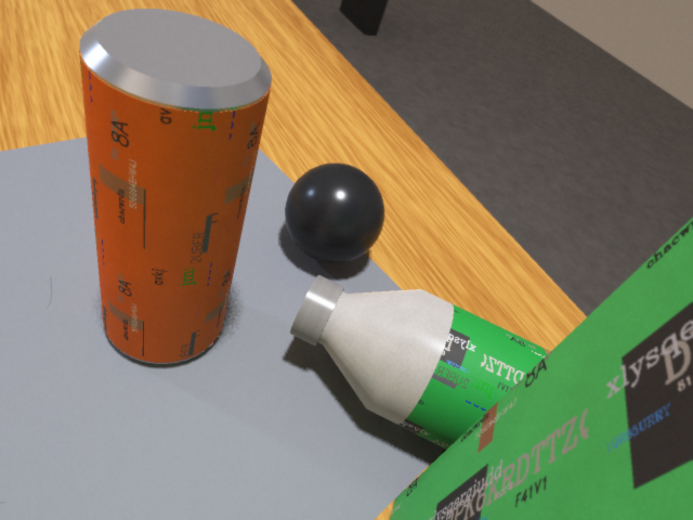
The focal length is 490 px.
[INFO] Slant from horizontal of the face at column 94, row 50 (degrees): 44
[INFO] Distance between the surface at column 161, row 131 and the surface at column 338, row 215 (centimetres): 12.8
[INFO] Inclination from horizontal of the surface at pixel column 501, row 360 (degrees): 10
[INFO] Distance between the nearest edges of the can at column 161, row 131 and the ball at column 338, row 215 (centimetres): 4.8
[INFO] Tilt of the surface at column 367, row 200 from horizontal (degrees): 36
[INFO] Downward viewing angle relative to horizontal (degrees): 43
